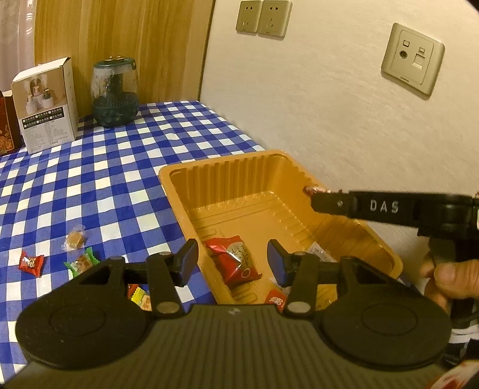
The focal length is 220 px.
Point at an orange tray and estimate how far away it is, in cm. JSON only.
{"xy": [251, 196], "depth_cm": 36.9}
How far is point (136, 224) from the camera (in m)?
0.29
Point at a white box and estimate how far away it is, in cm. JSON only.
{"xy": [55, 96], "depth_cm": 32.8}
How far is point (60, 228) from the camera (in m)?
0.25
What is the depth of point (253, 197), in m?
0.37
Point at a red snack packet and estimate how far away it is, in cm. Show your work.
Location: (232, 258)
Opposite edges: (221, 238), (245, 282)
Apparent size = √((245 − 221)² + (282 − 238)²) = 50 px
Real size ≈ 5.8 cm
Distance from the camera = focal length × real size ÷ apparent size = 220 × 5.8 ÷ 50 = 25.5 cm
